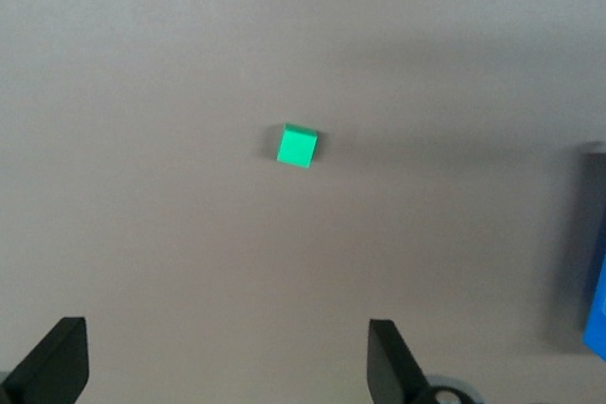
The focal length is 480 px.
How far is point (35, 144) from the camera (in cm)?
56.0
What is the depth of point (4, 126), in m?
0.556
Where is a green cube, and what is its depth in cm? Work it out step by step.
Location: (298, 142)
Opposite edges: (292, 163), (302, 126)
Size in the image = sqrt((302 - 292)^2 + (163 - 126)^2) = 38 px
Actual size: about 4.1 cm
Distance = focal length * actual size / size in the image = 480 * 4.1 / 38 = 51.8 cm
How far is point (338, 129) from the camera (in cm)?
53.2
